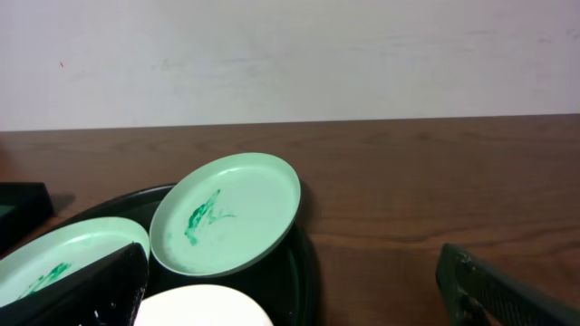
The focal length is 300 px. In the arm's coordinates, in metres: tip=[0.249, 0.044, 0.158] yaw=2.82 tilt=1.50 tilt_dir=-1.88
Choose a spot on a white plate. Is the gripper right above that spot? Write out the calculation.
White plate: pixel (204, 306)
Where the gripper would land: below the image
Error right in the image ≈ -0.097 m
Error up in the image ≈ 0.096 m
Image right, in the arm's axes = (cos(yaw), sin(yaw)) = (cos(2.82), sin(2.82)) = (-0.949, 0.316)
Image up, in the arm's axes = (-sin(yaw), cos(yaw)) = (-0.316, -0.949)
Move = error right * image right + error up * image up = -0.097 * (-0.949, 0.316) + 0.096 * (-0.316, -0.949) = (0.062, -0.122) m
Goal = tip + move = (0.249, 0.044) + (0.062, -0.122) = (0.311, -0.078) m
Distance to move = sqrt(0.062^2 + (-0.122)^2) = 0.137 m
Lined up (within 0.02 m)? 0.137 >= 0.02, so no
